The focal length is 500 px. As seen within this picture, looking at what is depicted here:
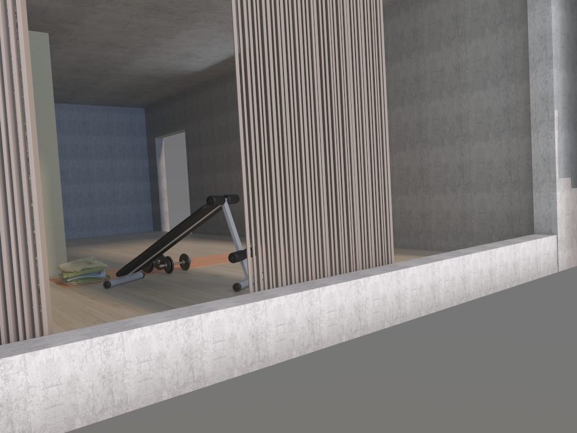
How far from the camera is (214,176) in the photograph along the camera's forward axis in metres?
9.05

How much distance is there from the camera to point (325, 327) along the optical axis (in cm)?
253

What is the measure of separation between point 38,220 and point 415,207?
4419 millimetres

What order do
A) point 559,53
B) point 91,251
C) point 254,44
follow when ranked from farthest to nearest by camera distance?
point 91,251 > point 559,53 > point 254,44

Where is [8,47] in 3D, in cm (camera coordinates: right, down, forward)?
(-104, -63, 186)

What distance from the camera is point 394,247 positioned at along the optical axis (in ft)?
19.3

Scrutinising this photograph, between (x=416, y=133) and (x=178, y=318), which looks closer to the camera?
(x=178, y=318)

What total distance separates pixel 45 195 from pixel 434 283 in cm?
404

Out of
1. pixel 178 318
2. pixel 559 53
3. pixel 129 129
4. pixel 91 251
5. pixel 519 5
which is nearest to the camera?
pixel 178 318

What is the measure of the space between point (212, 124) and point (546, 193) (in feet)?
20.2

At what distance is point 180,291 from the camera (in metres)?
3.97

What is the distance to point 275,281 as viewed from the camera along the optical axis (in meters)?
2.59

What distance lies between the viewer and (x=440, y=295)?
314cm

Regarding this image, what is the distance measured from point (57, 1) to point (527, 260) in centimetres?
497

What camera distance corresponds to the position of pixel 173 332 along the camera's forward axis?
6.62 ft

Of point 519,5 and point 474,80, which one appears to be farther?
point 474,80

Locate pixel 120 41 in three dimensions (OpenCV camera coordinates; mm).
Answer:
(-2140, -2234, 6380)

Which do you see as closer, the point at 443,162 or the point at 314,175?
the point at 314,175

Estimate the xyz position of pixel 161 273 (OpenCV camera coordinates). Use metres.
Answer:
(-1.26, 0.57, 4.99)

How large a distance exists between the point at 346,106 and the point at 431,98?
2.78m

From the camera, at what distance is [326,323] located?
254 cm

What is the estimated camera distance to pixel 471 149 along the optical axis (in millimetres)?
5018

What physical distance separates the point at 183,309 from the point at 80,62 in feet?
20.4
